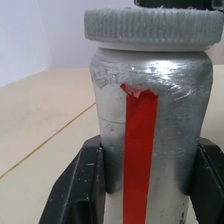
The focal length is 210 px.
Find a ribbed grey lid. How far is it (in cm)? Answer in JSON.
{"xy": [154, 25], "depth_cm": 5.6}
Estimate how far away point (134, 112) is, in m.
0.063
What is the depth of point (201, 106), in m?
0.067
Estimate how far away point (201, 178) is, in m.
0.073
